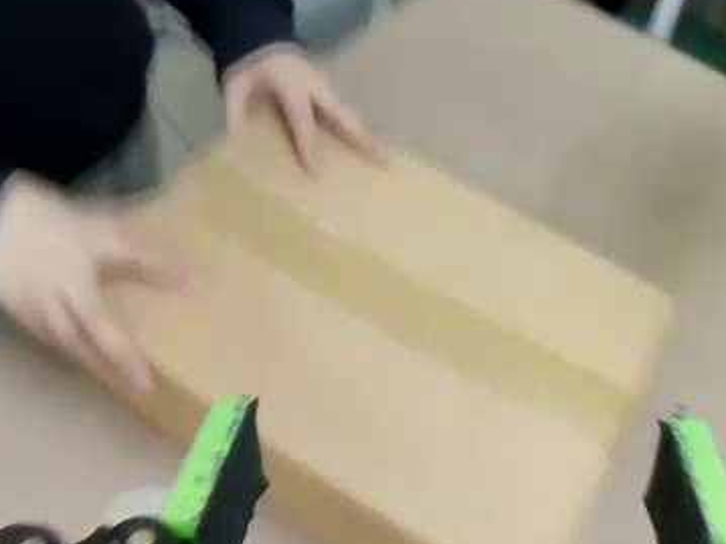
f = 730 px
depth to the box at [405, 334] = 18 inches
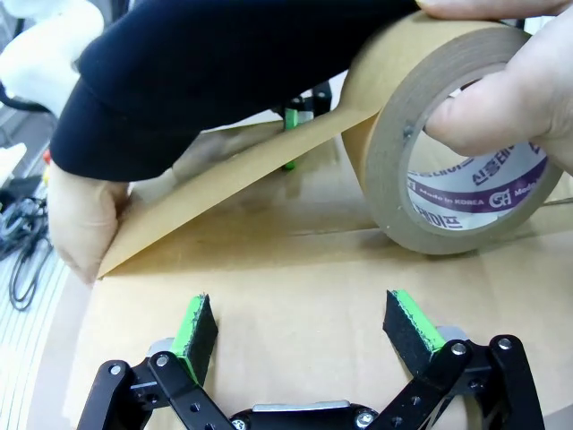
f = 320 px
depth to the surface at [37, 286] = 20 inches
